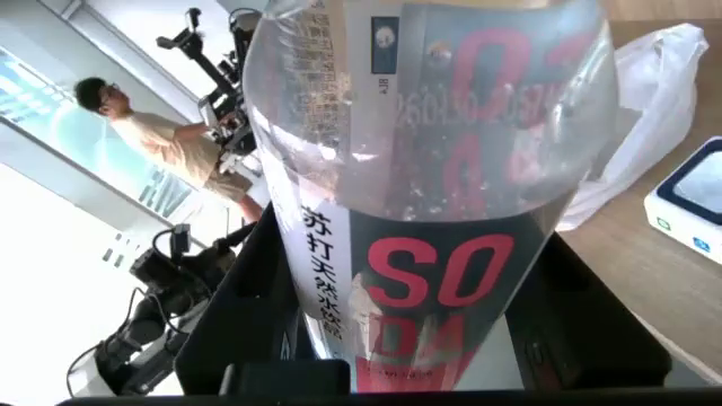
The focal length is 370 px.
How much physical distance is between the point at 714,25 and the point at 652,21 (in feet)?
0.336

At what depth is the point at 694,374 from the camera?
14.53 inches

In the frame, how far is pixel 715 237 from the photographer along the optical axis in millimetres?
378

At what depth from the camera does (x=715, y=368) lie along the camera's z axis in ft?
1.186

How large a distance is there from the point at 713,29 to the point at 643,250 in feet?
1.337

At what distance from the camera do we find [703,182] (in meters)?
0.412

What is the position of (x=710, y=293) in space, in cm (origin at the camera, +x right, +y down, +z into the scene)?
(38.2, 10.1, 39.8)

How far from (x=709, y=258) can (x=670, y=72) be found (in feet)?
0.869

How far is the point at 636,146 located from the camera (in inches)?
19.15

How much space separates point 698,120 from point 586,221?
209 millimetres

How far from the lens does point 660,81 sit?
0.519 m

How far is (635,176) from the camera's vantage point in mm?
498

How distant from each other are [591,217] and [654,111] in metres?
0.164

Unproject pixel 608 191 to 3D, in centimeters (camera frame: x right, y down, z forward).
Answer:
(33.8, -1.4, 49.6)

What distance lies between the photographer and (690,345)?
0.383 meters

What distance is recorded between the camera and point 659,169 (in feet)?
1.684

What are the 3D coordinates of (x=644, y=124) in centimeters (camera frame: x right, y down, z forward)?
(38.3, -10.3, 49.0)
